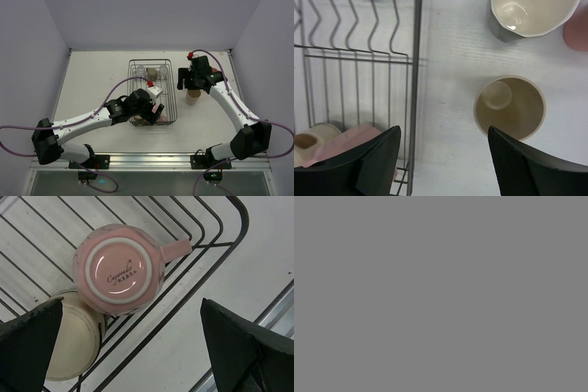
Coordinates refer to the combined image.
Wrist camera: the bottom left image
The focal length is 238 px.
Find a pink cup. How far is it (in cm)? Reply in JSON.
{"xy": [120, 272], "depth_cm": 17.0}
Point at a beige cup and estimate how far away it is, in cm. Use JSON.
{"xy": [69, 338], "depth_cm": 19.0}
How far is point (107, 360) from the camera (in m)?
0.30
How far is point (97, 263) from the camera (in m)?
0.17
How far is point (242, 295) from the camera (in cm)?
32.2
